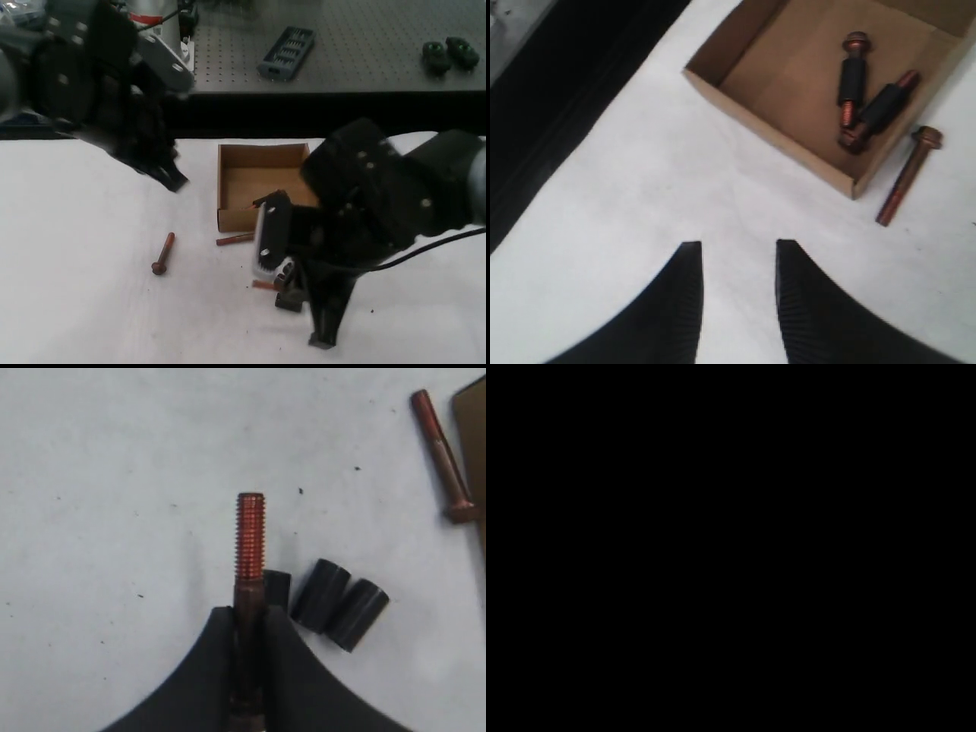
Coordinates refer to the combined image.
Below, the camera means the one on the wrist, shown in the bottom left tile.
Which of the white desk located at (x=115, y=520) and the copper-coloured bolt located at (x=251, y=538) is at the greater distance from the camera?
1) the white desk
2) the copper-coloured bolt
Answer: 1
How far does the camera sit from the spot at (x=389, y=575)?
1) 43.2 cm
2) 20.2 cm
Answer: 2
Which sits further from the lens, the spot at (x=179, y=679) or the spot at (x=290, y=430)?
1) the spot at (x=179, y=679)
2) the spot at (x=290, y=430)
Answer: 2
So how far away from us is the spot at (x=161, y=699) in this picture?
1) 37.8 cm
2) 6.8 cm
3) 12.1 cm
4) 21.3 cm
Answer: 2
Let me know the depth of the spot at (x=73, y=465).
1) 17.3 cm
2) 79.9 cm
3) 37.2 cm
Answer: 1
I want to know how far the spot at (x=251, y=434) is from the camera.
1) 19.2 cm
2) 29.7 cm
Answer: 1
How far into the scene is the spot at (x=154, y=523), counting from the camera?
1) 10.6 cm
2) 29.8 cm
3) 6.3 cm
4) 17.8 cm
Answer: 4
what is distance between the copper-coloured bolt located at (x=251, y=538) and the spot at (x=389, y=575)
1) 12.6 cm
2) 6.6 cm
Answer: 1
